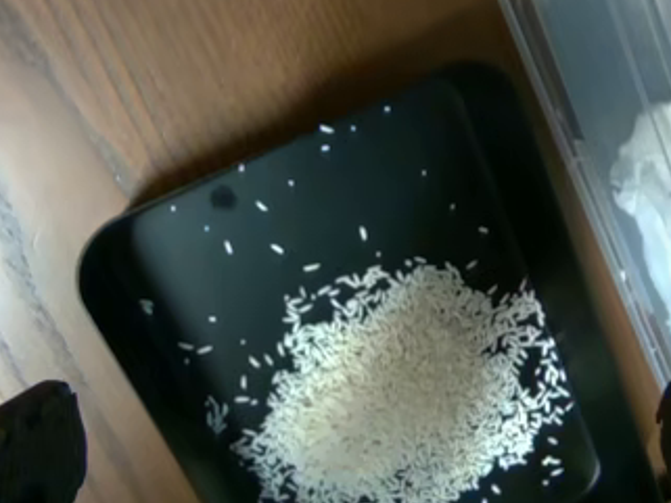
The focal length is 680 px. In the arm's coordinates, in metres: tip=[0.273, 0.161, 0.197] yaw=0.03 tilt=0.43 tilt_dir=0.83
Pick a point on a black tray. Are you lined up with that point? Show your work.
Black tray: at (421, 172)
Where the gripper would land: (219, 180)
Gap right in the picture ≈ 0.092 m
Gap up in the picture ≈ 0.000 m
Picture right, in the arm's axes = (cos(yaw), sin(yaw)) = (cos(0.03), sin(0.03)) = (1.000, 0.030)
Picture up, in the arm's axes = (-sin(yaw), cos(yaw)) = (-0.030, 1.000)
Move = gap right × picture right + gap up × picture up = 0.092 × (1.000, 0.030) + 0.000 × (-0.030, 1.000) = (0.092, 0.003) m
Goal = tip + move = (0.273, 0.161) + (0.092, 0.003) = (0.365, 0.164) m
Distance to move = √(0.092² + 0.003²) = 0.092 m
Lined up (within 0.02 m)? 0.092 ≥ 0.02, so no
